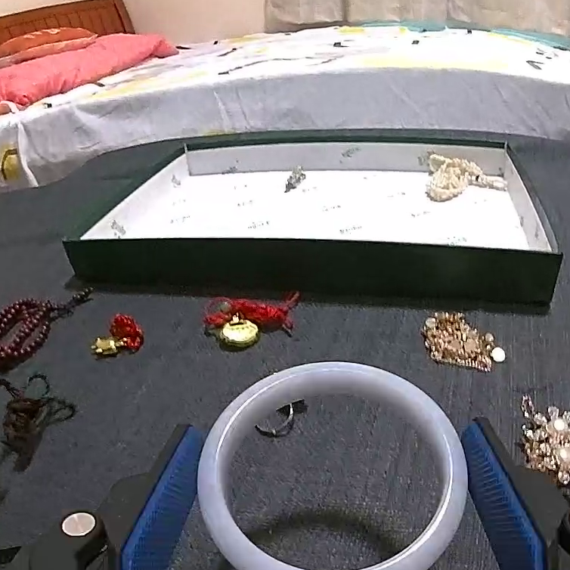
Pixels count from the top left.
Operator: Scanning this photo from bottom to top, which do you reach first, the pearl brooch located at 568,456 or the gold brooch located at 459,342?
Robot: The pearl brooch.
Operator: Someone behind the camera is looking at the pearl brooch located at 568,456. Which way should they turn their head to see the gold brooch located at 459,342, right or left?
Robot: Left.
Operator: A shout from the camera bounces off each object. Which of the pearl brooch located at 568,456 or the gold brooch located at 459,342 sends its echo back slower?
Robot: The gold brooch.
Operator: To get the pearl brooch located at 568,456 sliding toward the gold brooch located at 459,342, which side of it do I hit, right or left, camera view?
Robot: Right.
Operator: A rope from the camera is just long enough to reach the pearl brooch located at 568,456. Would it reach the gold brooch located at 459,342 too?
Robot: No.
